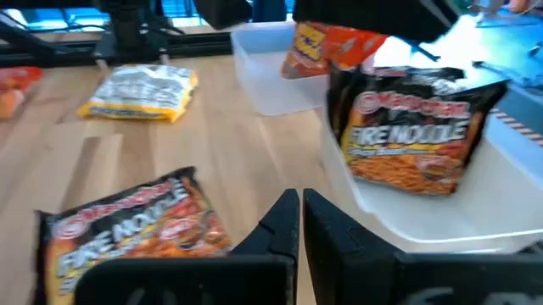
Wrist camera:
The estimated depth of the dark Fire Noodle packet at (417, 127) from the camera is 0.256 m.
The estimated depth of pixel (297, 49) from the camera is 0.449 m.
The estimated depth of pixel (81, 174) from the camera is 0.303 m.
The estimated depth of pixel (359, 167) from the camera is 0.287 m.
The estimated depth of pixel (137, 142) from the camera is 0.347 m.
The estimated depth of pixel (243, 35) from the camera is 0.515 m.
